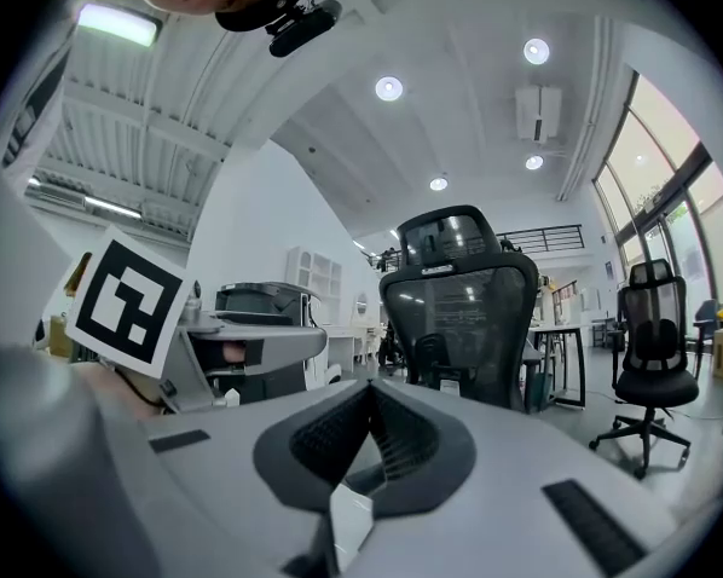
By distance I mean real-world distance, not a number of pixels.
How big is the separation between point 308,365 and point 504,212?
21.403ft

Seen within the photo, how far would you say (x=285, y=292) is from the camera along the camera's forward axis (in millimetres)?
1124

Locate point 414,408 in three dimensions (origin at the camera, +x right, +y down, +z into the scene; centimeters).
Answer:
(2.3, 5.2, 7.0)

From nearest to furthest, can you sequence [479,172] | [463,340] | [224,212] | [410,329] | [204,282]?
[463,340], [410,329], [204,282], [224,212], [479,172]

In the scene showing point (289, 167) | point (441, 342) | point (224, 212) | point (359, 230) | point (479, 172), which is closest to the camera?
point (441, 342)

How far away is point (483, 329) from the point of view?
0.472 m

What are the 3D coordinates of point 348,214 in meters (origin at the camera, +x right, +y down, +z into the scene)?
(-0.517, -2.959, 6.958)

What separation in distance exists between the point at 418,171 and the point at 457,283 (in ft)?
18.934

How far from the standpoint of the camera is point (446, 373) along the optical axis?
1.671ft

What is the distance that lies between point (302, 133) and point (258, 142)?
11.995 feet

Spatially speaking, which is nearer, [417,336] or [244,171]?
[417,336]

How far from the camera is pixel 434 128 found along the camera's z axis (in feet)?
11.150

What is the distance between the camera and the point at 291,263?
2.572 metres

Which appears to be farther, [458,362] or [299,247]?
[299,247]

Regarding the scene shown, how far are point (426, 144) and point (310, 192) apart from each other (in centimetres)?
345.0

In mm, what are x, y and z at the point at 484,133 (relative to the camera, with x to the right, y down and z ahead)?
(2961, -3826, 3110)

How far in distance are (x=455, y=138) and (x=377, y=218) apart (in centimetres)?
376.6

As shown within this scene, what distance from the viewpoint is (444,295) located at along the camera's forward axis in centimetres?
52.7

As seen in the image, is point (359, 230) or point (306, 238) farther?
point (359, 230)

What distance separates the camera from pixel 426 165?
14.856 ft

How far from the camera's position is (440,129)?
3.383 metres

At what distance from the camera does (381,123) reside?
11.515 ft

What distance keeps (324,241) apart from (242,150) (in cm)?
198.9
